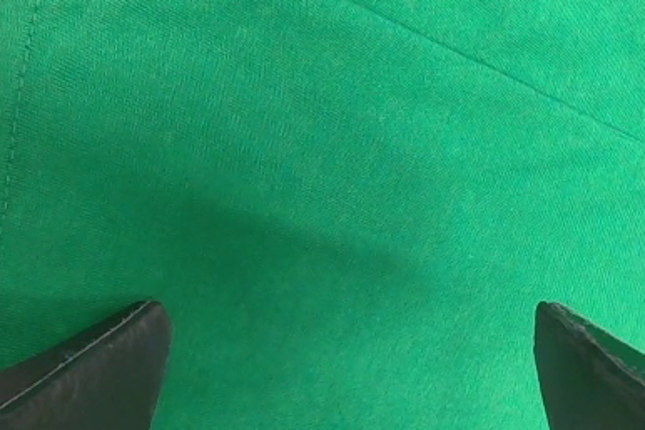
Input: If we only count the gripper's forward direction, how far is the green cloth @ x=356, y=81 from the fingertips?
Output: Around 0.048m forward.
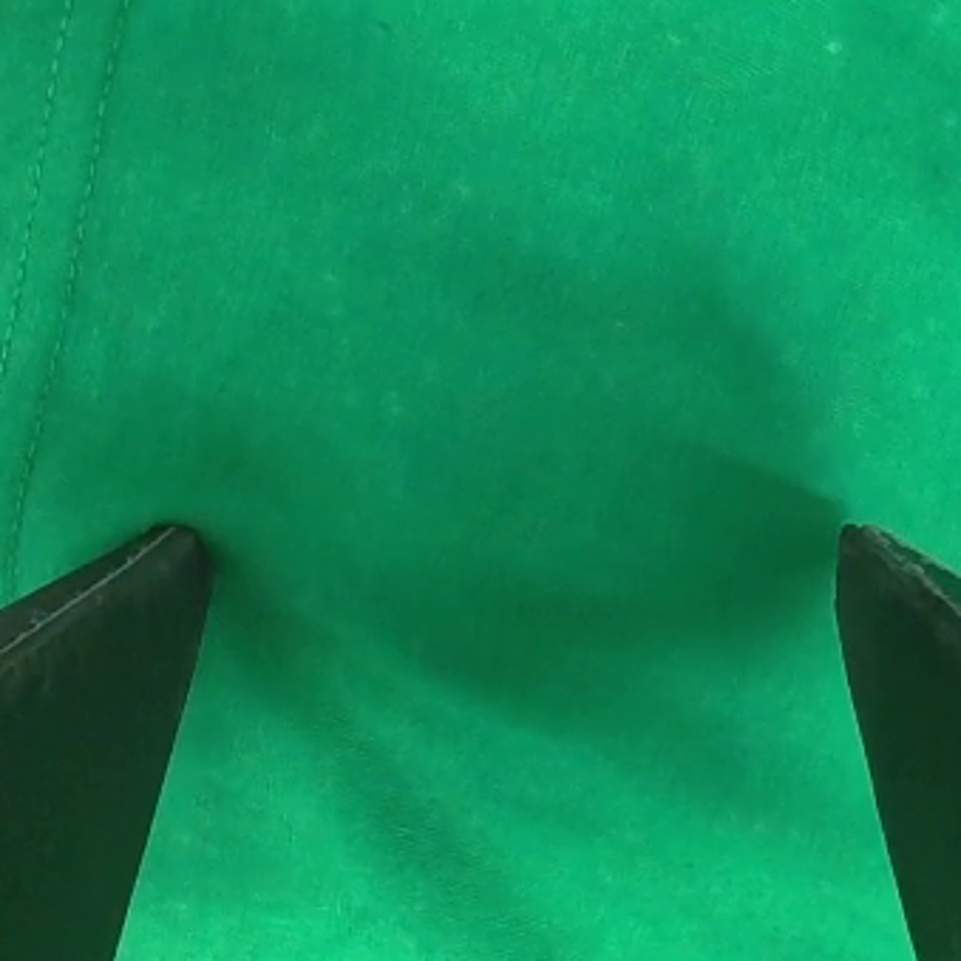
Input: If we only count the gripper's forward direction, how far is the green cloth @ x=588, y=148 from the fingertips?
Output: Around 0.028m forward.
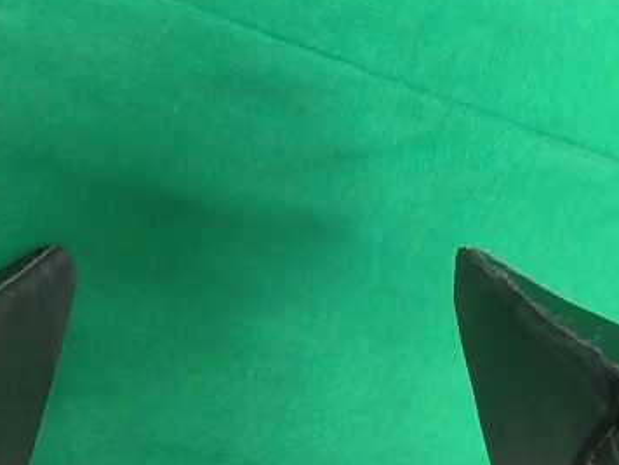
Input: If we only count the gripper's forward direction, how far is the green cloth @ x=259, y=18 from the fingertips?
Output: Around 0.048m forward.
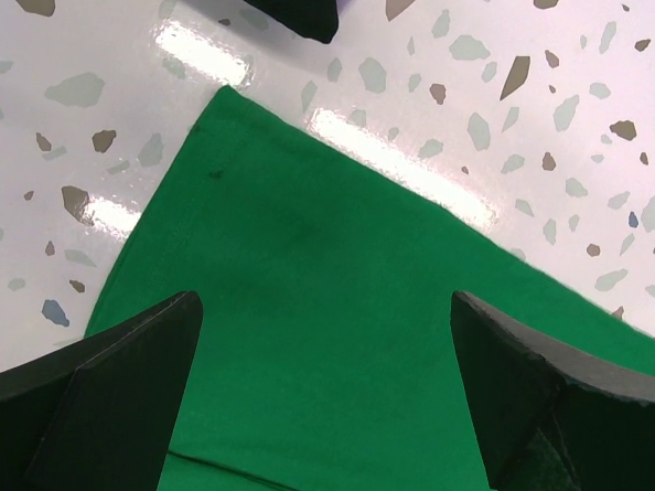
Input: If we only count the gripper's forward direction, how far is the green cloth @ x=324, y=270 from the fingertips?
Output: Around 0.057m forward.
